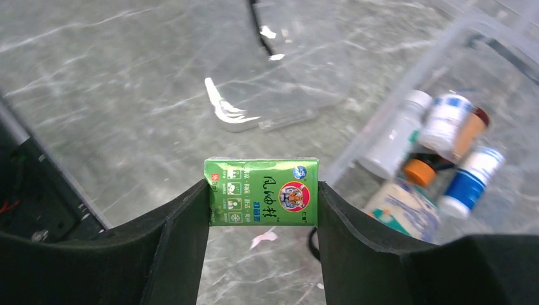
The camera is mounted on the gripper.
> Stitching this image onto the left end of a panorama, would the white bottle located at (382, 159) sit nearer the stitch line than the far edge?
yes
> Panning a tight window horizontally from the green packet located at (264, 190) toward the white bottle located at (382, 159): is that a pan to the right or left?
right
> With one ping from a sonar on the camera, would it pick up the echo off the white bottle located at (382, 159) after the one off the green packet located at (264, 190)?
yes
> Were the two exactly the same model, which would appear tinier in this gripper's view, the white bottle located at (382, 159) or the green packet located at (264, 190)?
the white bottle
